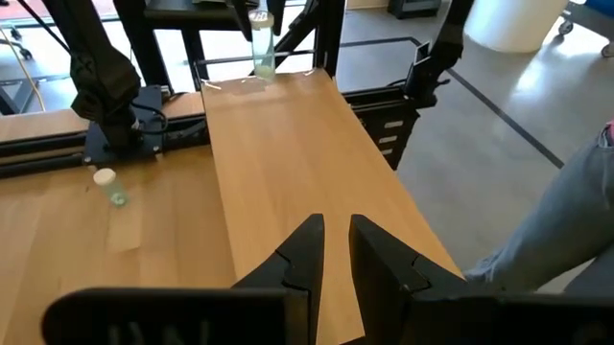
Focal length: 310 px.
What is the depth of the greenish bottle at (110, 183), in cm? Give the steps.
Real span ≈ 6.7 cm
Edge pixels: (99, 170), (126, 203)
Span in pixels = √((126 − 99)² + (203 − 170)²) = 43 px
Distance = focal length × real span ÷ span in pixels = 310 × 6.7 ÷ 43 = 48.3 cm
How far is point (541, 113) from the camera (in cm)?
221.3
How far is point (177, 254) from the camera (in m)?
0.436
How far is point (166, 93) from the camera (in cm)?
66.2
